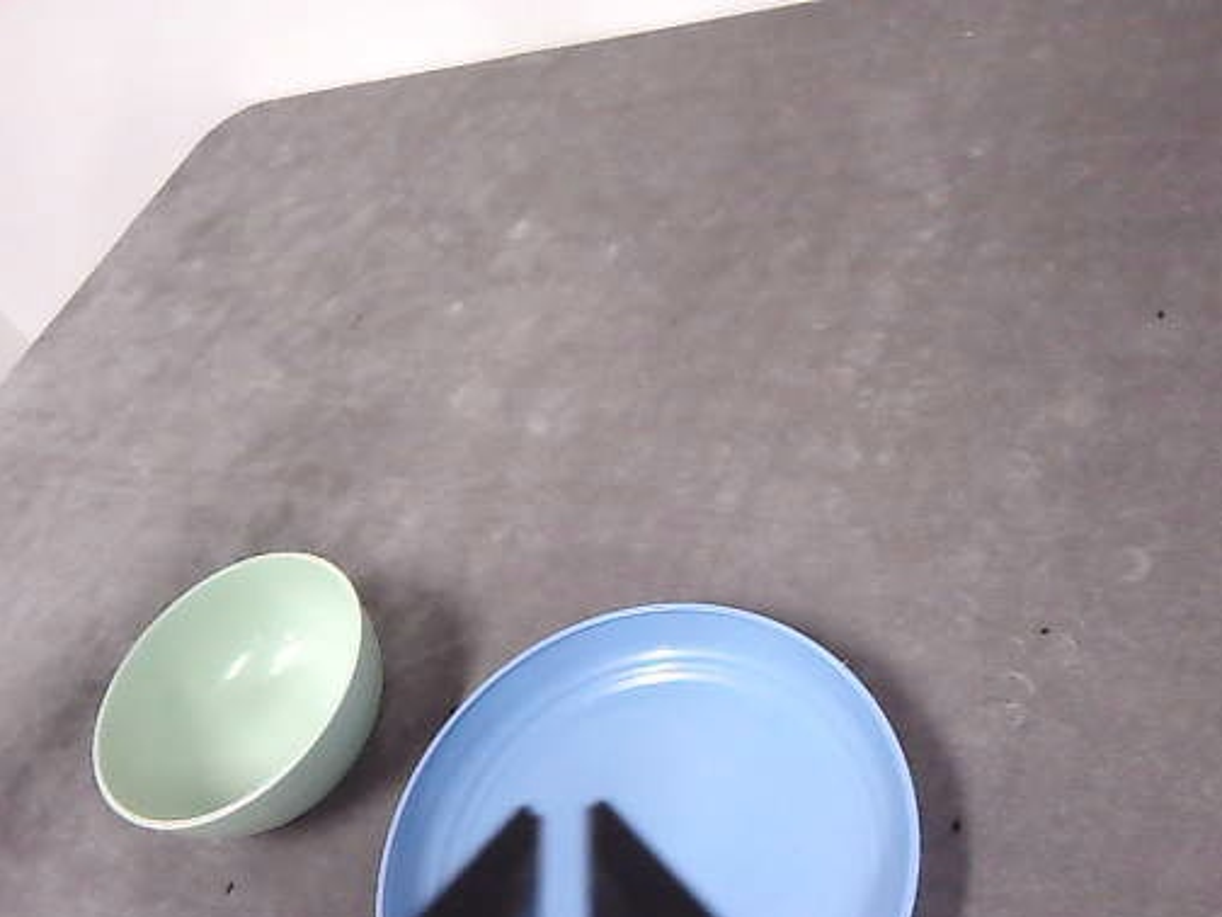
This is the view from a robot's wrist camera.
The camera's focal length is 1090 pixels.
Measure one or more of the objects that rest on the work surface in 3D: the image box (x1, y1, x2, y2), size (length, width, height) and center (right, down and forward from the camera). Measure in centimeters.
- light green bowl: [92, 553, 383, 835], [13.8, 13.4, 5.5], [-15.8, 10.9, 47.6] cm

